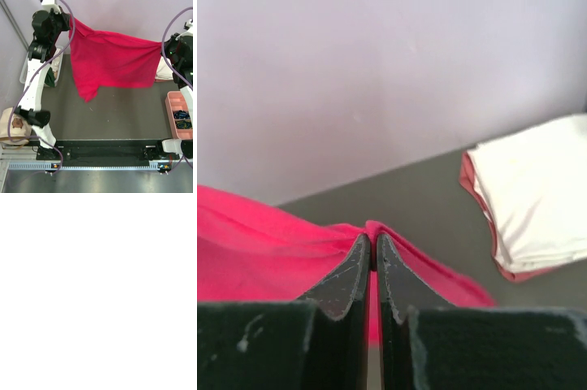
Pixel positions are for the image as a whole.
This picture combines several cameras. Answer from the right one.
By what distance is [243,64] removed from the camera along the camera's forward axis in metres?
0.454

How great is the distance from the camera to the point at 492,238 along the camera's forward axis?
564 mm

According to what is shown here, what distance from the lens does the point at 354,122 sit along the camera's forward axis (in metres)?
0.580

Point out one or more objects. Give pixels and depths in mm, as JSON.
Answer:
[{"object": "folded cream shirt", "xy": [553, 187], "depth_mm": 532}, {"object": "salmon shirt", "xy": [471, 181], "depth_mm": 617}]

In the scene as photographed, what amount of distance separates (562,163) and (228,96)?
22.04 inches

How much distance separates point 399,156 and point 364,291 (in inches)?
23.74

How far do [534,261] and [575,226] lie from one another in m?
0.084

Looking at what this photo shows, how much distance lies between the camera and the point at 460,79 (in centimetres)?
53.5

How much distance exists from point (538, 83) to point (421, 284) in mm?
581

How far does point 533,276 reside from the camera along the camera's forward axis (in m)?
0.511

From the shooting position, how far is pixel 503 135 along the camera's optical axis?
66.8cm

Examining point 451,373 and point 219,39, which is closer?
point 451,373

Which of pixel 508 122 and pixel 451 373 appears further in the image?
pixel 508 122

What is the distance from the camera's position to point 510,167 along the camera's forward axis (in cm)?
57.7

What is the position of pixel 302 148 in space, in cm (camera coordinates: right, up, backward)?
(-17.6, 9.0, -61.8)

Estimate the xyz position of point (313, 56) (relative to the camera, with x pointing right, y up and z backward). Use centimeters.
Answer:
(-11.5, 20.2, -46.1)

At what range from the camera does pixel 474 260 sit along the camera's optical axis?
0.555 m

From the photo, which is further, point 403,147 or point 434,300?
point 403,147
